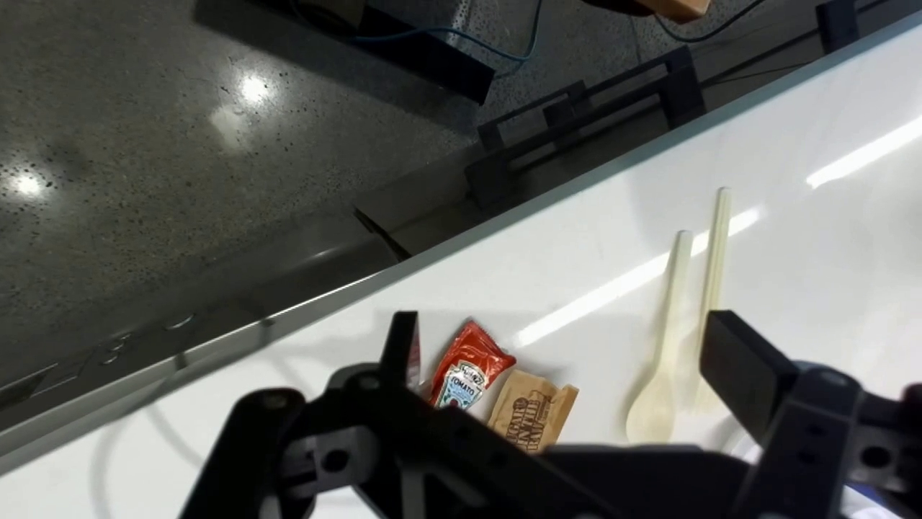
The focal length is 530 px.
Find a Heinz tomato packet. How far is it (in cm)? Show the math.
Pixel: (470, 367)
Edge pixels: (444, 353), (485, 392)
Span in pixels = √((485 − 444)² + (392 − 353)²) = 57 px
Actual span ≈ 3.5 cm
Distance = focal length × actual span ÷ span in pixels = 530 × 3.5 ÷ 57 = 32.5 cm
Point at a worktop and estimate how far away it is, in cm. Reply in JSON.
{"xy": [562, 267], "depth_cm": 32.6}
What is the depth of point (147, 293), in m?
1.102
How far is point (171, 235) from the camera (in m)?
1.094
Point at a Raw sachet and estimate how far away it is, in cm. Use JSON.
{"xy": [532, 414], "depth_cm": 33.0}
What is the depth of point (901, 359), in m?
0.410
